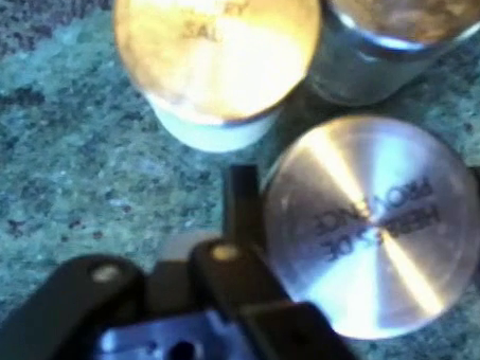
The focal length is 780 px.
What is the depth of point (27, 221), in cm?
25.1
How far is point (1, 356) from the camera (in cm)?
9.8
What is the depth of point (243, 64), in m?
0.163
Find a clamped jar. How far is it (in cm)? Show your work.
Position in the image: (373, 232)
Edges: (282, 153), (463, 294)
Apparent span = sqrt((463 - 282)^2 + (294 - 153)^2) = 229 px
Actual span: about 4.2 cm
Depth = focal length * actual span / apparent span = 780 * 4.2 / 229 = 14.3 cm
